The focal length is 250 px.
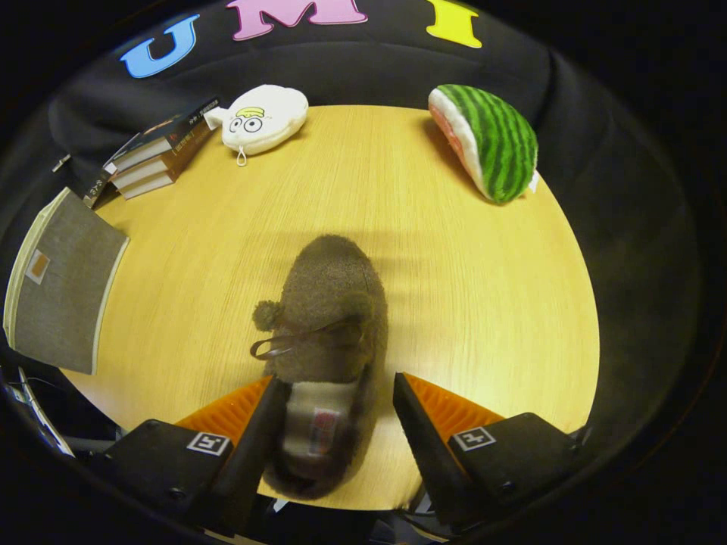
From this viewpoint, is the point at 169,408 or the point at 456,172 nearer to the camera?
the point at 169,408

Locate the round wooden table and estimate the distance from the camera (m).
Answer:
(477, 303), 0.227 m

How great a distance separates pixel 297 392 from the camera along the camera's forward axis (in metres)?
0.12

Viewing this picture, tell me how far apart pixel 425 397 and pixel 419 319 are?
0.11 m

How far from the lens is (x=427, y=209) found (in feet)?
0.95

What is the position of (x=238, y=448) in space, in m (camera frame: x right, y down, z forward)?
(-0.044, 0.074, 0.059)

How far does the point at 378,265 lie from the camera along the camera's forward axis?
0.25 m

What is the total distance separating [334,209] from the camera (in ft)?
0.96

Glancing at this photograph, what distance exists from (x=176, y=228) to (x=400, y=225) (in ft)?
1.04

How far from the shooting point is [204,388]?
184mm

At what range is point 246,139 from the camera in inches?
12.21

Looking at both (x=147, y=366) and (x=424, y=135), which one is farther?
(x=424, y=135)

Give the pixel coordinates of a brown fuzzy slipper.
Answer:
(325,333)

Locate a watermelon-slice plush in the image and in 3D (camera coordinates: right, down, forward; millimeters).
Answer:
[488, 140], at (158, -186, 235)

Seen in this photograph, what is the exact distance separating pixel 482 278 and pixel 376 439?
205mm

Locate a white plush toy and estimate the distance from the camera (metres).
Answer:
(263, 116), 0.298 metres

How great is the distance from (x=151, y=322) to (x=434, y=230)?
1.195 feet

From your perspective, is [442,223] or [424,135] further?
[424,135]

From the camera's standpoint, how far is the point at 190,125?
308mm

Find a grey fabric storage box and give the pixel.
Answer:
(64,291)

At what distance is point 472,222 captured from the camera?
0.28 m

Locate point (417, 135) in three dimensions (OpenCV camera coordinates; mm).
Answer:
(108, -296, 394)
